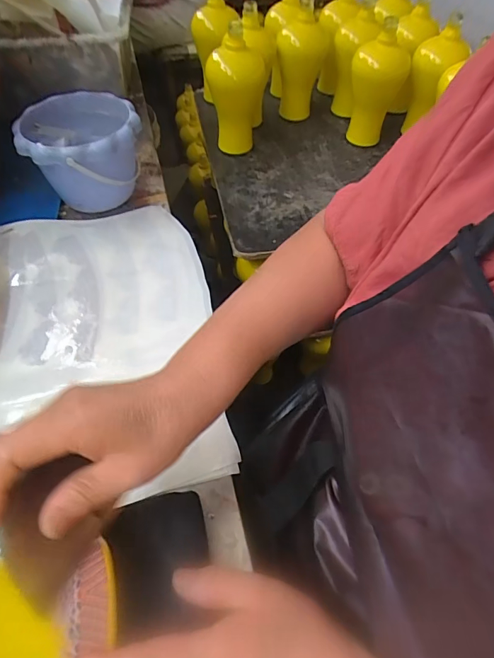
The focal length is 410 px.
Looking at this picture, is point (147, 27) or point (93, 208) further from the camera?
point (147, 27)

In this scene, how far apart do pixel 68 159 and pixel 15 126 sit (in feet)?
0.343

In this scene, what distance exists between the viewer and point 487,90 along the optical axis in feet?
0.696

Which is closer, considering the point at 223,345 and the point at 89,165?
the point at 223,345

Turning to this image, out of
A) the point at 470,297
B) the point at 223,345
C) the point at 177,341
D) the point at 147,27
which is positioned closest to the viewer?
the point at 470,297

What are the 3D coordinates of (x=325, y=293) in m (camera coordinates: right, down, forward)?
(0.066, -0.029, 0.346)

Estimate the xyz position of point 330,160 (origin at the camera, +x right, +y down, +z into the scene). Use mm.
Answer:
(164, -332, 819)

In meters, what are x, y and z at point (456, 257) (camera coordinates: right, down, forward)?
(0.109, -0.037, 0.216)

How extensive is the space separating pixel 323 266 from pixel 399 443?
167 mm

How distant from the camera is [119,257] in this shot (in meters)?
0.539

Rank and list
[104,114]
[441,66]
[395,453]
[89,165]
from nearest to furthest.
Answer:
[395,453] < [89,165] < [104,114] < [441,66]

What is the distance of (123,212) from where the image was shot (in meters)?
0.597

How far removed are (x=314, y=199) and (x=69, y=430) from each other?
0.617 metres

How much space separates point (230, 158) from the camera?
82.3 cm

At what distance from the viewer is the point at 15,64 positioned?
65.4 centimetres

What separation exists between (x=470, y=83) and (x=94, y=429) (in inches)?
10.71

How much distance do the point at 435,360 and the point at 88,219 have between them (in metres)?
0.521

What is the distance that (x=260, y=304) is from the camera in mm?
327

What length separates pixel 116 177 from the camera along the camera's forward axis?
54.2 cm

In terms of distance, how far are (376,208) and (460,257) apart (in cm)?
10.0

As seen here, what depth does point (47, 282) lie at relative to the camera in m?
0.509

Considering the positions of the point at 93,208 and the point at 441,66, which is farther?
the point at 441,66

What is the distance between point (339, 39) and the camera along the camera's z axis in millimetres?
850
